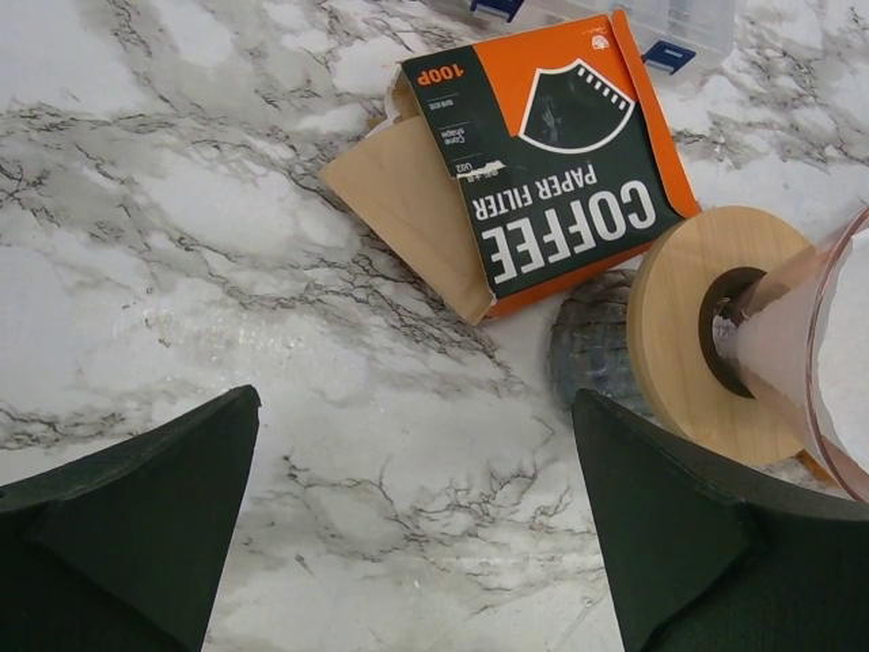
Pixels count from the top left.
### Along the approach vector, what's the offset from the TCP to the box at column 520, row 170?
6.4 in

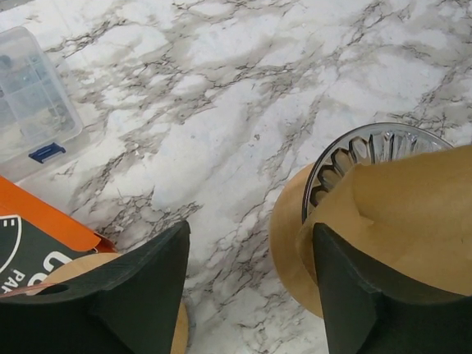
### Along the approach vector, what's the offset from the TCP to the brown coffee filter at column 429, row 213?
0.3 in

